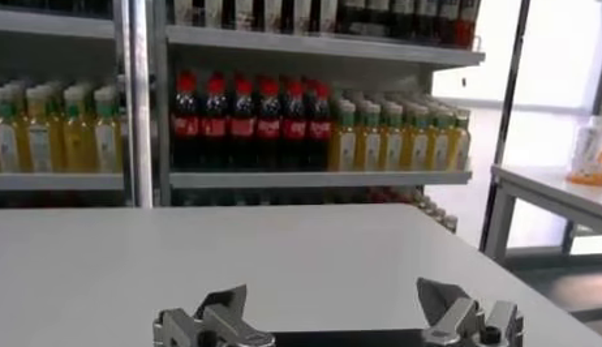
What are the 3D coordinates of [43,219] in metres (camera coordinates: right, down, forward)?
(-0.348, 0.063, 0.591)

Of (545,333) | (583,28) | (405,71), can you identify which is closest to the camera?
(545,333)

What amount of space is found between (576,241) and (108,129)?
243.5 centimetres

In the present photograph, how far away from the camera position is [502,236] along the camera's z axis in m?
1.161

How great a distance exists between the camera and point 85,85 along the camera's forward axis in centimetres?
113.6

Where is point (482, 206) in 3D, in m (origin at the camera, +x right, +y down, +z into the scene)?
(0.884, 0.162, 2.018)

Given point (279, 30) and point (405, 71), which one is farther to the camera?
point (405, 71)

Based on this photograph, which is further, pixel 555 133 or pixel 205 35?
pixel 555 133

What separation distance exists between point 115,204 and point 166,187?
296 mm

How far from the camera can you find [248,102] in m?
1.150

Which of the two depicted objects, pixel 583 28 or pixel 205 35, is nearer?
pixel 205 35

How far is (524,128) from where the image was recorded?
2.095 meters

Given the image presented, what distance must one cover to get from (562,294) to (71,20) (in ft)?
7.434

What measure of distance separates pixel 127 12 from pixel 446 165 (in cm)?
94.4

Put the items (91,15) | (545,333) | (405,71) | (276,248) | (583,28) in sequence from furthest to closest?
1. (583,28)
2. (405,71)
3. (91,15)
4. (276,248)
5. (545,333)

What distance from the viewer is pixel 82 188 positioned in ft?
3.531

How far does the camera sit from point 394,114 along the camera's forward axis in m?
1.221

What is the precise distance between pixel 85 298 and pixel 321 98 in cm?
87.7

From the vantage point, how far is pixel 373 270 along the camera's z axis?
0.495m

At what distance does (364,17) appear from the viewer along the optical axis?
119.4cm

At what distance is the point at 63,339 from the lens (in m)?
0.348

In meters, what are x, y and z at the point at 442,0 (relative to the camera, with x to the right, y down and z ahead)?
(0.404, -0.490, 1.216)

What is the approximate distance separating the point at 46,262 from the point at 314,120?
0.818 m
